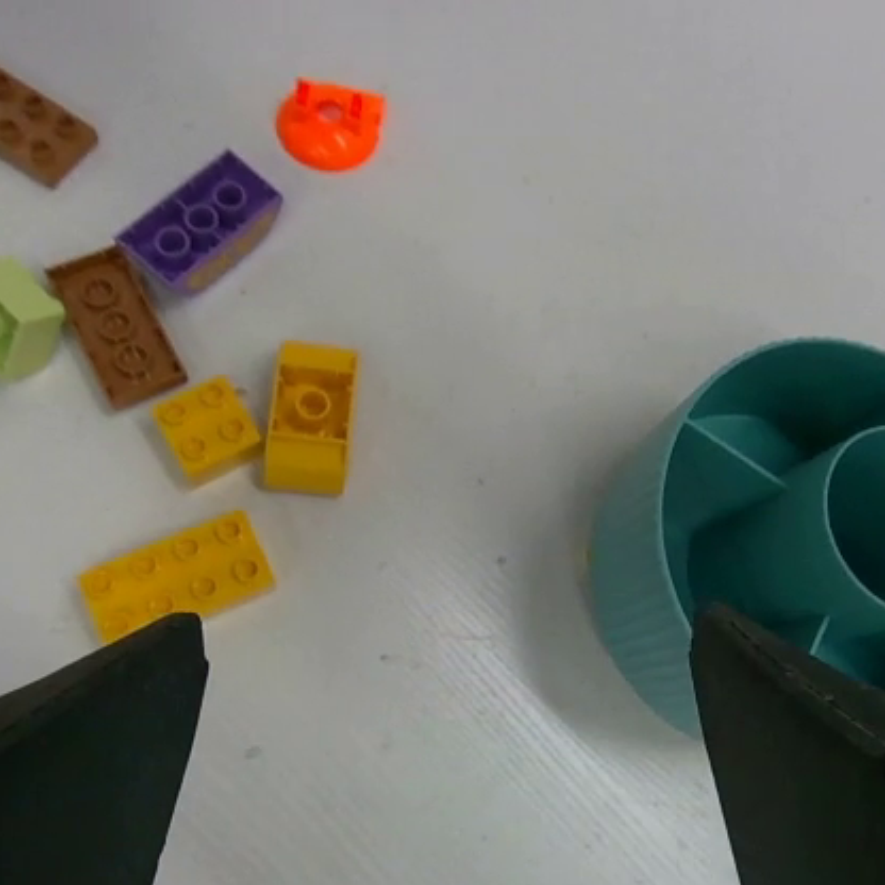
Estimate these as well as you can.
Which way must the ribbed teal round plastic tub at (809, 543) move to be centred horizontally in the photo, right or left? left
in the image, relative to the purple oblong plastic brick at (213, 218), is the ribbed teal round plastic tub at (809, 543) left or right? right
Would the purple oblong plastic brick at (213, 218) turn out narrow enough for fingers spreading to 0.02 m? no
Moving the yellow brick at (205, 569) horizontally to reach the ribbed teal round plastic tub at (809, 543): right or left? right
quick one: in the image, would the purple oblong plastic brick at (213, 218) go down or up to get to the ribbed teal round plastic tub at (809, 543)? down
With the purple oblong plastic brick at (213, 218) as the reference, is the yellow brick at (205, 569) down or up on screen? down
